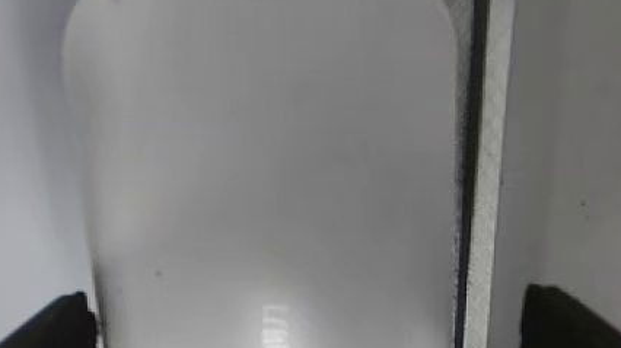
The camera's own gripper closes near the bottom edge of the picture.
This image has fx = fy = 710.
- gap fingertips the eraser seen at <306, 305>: 6 millimetres
